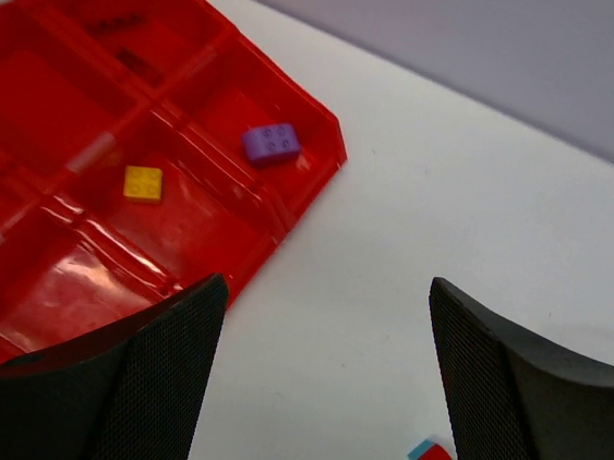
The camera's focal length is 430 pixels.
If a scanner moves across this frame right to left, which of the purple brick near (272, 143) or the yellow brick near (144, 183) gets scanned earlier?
the purple brick
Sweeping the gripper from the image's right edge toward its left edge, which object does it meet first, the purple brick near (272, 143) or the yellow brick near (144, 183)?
the purple brick
